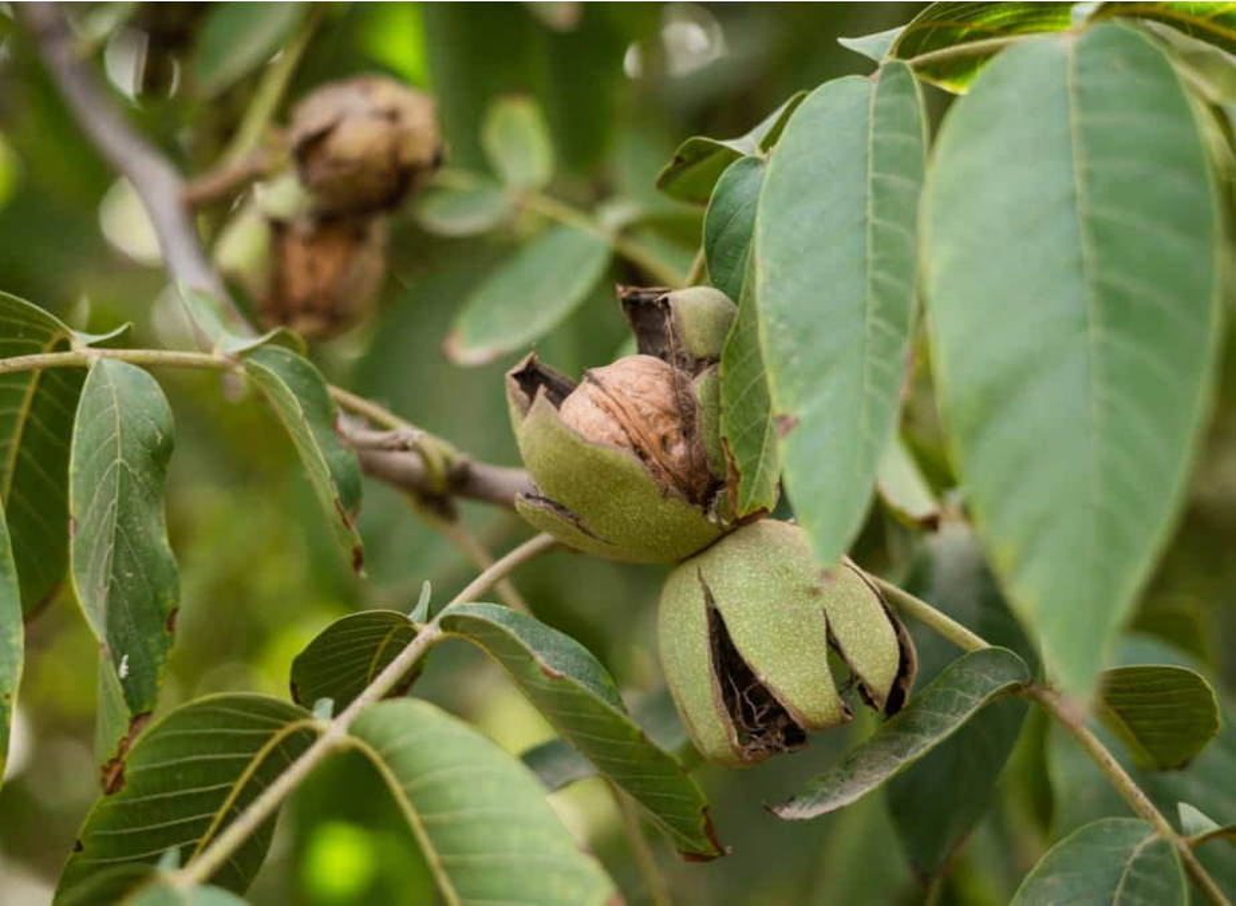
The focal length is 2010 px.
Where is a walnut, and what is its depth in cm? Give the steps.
Location: (644, 419)
Opposite edges: (584, 372), (710, 474)
Size in the image = sqrt((710 - 584)^2 + (474 - 372)^2) = 162 px
Actual size: about 3.5 cm
Distance = focal length * actual size / size in the image = 2010 * 3.5 / 162 = 43.4 cm
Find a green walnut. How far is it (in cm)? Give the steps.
Location: (632, 436)
Opposite edges: (589, 552), (686, 289)
Size in the image = sqrt((686 - 589)^2 + (552 - 289)^2) = 280 px
Actual size: about 6.0 cm
Distance = focal length * actual size / size in the image = 2010 * 6.0 / 280 = 43.1 cm
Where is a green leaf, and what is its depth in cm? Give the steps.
Location: (1073, 324)
Opposite edges: (1073, 693), (1078, 35)
Size in the image = sqrt((1078 - 1073)^2 + (693 - 35)^2) = 658 px
Actual size: about 11.1 cm
Distance = focal length * actual size / size in the image = 2010 * 11.1 / 658 = 33.9 cm
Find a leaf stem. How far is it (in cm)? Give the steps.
Location: (343, 723)
Opposite edges: (180, 889), (547, 535)
Size in the image = sqrt((547 - 180)^2 + (889 - 535)^2) = 510 px
Actual size: about 9.7 cm
Distance = focal length * actual size / size in the image = 2010 * 9.7 / 510 = 38.2 cm
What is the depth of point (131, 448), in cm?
44.0
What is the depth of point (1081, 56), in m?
0.365
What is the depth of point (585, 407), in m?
0.436
